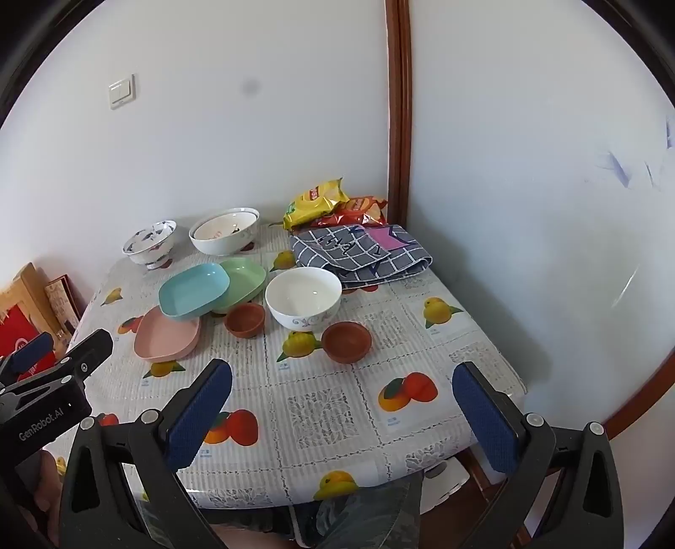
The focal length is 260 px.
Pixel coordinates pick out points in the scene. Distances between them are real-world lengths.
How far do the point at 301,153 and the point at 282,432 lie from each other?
0.700 meters

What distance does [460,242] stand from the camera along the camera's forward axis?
0.603 meters

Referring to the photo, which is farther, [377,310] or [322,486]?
[377,310]

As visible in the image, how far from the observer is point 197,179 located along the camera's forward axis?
625 millimetres

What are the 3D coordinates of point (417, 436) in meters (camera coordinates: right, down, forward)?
(0.093, 0.185, 0.278)

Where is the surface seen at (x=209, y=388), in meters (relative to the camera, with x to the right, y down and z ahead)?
(-0.049, 0.037, 0.082)

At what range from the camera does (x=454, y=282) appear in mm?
662

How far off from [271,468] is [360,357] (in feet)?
0.623

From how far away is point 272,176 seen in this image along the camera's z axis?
696 mm

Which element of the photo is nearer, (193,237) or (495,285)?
(495,285)

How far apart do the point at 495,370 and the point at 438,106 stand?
0.618 metres

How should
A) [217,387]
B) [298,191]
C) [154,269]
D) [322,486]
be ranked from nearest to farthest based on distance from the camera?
[217,387] < [322,486] < [154,269] < [298,191]

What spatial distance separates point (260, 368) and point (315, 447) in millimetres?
144

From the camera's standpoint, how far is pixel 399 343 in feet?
1.300

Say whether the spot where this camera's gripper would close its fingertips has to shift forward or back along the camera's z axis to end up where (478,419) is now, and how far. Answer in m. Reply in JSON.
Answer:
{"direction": "back", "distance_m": 0.050}

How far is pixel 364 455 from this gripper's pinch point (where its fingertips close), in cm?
21.1

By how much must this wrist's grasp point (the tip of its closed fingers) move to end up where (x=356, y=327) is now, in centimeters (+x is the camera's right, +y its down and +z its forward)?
(1.9, 2.2, 25.8)

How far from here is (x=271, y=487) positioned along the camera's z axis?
0.228m

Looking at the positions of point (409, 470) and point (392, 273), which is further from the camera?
point (392, 273)

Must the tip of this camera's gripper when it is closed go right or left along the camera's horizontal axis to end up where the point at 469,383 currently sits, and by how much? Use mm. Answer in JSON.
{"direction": "right", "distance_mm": 49}

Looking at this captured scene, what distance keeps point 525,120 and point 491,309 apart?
1.369ft

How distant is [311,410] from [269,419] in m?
0.057

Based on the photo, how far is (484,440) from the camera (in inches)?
2.87

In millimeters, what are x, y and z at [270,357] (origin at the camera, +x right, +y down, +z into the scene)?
(-111, 107, 378)

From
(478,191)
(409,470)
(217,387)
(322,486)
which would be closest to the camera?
(217,387)

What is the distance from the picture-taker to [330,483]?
238mm

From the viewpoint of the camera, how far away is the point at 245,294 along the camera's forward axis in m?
0.488
